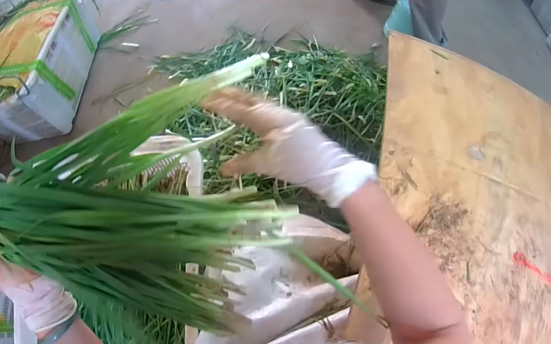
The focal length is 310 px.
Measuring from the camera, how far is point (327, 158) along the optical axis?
0.859 feet

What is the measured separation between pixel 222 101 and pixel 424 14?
1023 millimetres

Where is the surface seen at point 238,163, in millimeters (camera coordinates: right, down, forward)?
(-36, -9, 295)

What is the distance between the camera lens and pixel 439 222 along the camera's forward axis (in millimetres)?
423

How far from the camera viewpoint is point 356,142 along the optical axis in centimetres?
80.1

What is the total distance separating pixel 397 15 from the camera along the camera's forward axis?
1.141 meters

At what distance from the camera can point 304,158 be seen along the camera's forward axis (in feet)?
0.862

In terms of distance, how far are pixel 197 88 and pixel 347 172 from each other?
0.461 ft

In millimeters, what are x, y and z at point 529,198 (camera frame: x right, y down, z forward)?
(494, 33, 440)

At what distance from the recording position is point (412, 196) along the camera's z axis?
43.9 centimetres

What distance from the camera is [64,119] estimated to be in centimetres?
95.4

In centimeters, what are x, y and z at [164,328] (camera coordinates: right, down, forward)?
(-23.1, 33.0, 56.0)

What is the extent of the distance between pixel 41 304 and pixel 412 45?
744 millimetres

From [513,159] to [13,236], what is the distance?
743 mm

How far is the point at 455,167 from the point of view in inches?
18.13

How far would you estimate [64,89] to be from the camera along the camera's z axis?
92.0 centimetres
